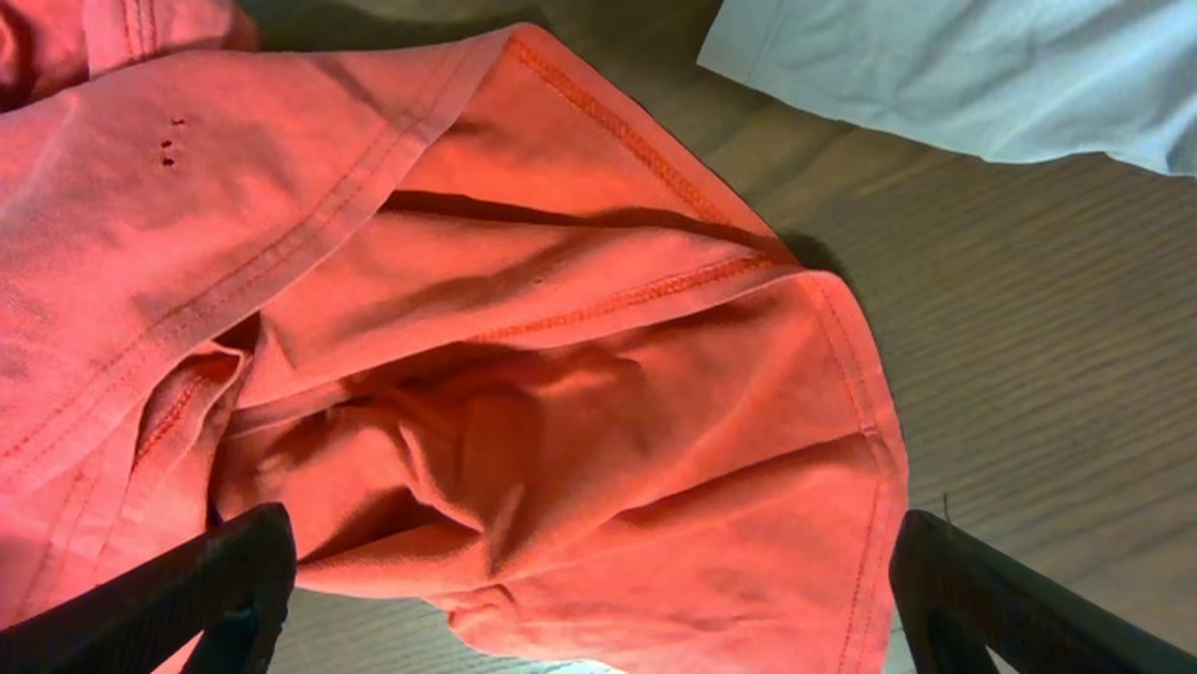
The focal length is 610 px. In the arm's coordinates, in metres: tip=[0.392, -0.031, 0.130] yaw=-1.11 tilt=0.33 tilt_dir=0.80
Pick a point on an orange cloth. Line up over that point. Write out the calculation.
Orange cloth: pixel (401, 302)
Where the gripper would land: (634, 394)
Gap right in the picture ≈ -0.077 m
Gap up in the picture ≈ 0.033 m
Picture right, in the arm's axes = (cos(yaw), sin(yaw)) = (cos(-1.11), sin(-1.11)) = (0.445, -0.896)
Picture up, in the arm's axes = (-sin(yaw), cos(yaw)) = (0.896, 0.445)
Move = gap right × picture right + gap up × picture up = -0.077 × (0.445, -0.896) + 0.033 × (0.896, 0.445) = (-0.005, 0.084) m
Goal = tip + move = (0.392, -0.031) + (-0.005, 0.084) = (0.387, 0.053) m
Length of the move = √((-0.005)² + 0.084²) = 0.084 m
Lined up to begin with (within 0.02 m)? 0.084 ≥ 0.02, so no
